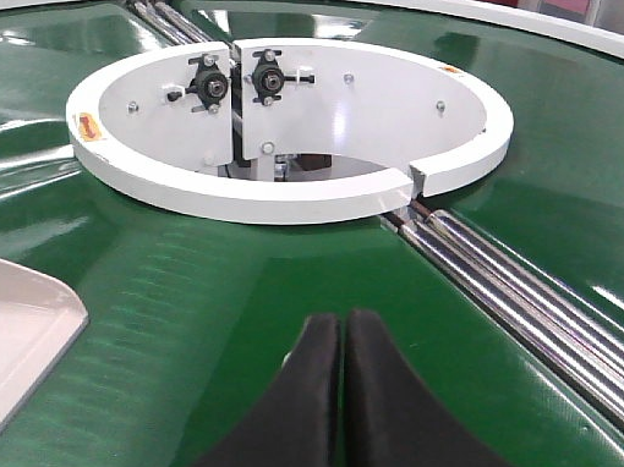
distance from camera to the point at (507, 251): 66 cm.
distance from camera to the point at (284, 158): 124 cm.
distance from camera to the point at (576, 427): 46 cm.
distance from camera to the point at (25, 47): 112 cm.
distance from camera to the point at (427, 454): 7 cm.
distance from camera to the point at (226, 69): 108 cm.
